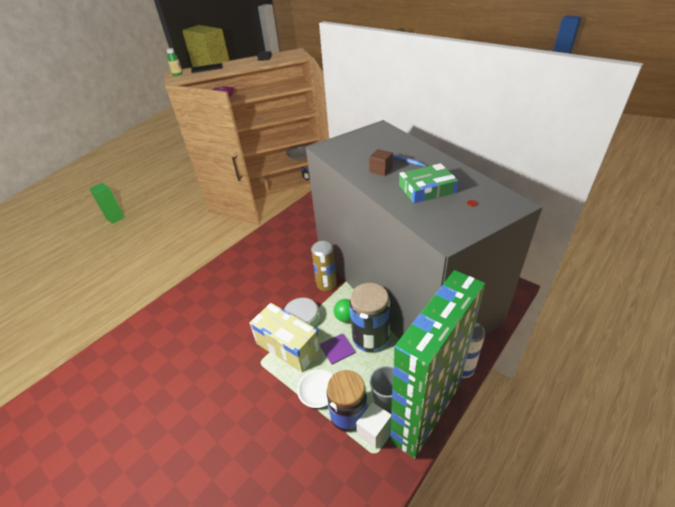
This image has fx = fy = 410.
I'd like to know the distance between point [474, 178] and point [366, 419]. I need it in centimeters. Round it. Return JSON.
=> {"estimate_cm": 51}
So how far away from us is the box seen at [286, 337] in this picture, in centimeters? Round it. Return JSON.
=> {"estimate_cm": 87}
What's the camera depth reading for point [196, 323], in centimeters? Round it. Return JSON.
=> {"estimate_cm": 102}
